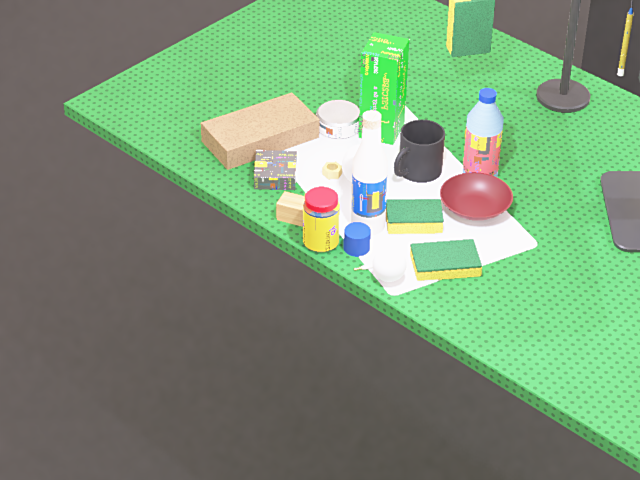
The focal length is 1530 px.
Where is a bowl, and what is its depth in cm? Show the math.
Pixel: (476, 196)
Opposite edges: (440, 196), (512, 196)
Apparent size = 512 - 440 = 72 px
True size ≈ 12.6 cm
Distance from the camera = focal length × true size / apparent size = 1530 × 12.6 / 72 = 267.8 cm
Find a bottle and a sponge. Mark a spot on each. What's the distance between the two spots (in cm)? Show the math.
Bottle: pixel (370, 176), depth ≈ 255.5 cm
Sponge: pixel (414, 216), depth ≈ 263.2 cm
Difference across the image ≈ 10.2 cm
Depth difference = 263.2 - 255.5 = 7.7 cm
Distance = √(difference across the image² + depth difference²) = √(10.2² + 7.7²) = 12.8 cm
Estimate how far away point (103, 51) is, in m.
4.550
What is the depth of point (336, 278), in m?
2.576
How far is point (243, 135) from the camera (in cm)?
278.5
